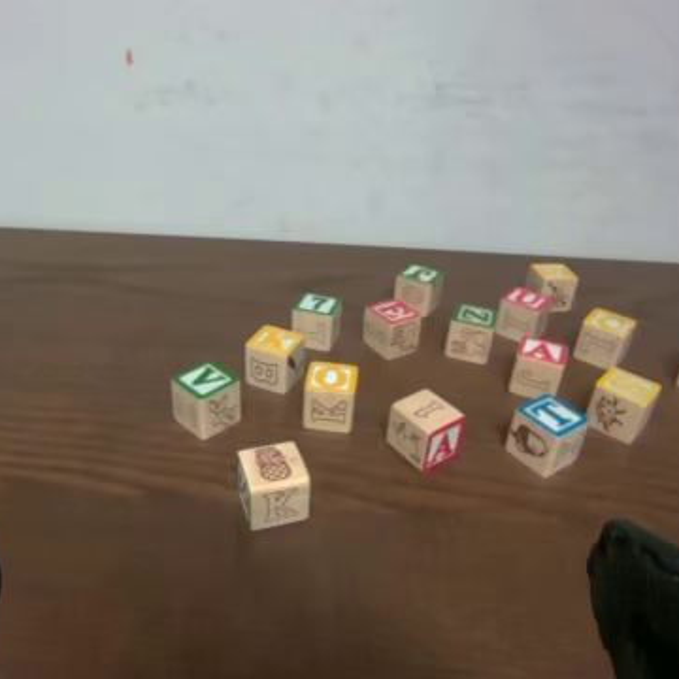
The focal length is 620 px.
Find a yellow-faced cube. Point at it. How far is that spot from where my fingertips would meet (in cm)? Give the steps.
Where the fingertips would meet: pixel (283, 557), depth ≈ 9.5 cm
Yellow-faced cube: pixel (274, 346), depth ≈ 39.5 cm
Forward = object depth - fingertip depth = 39.5 - 9.5 = 30.0 cm
Right of the fingertips ≈ -0.9 cm
Down from the fingertips ≈ -3.0 cm
Straight-line distance = sqrt(forward^2 + right^2 + down^2) = sqrt(30.0^2 + (-0.9)^2 + (-3.0)^2) = 30.2 cm
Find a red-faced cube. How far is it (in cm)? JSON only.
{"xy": [542, 355], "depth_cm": 39.5}
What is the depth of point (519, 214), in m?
0.59
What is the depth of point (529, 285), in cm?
51.8
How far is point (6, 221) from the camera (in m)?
0.64
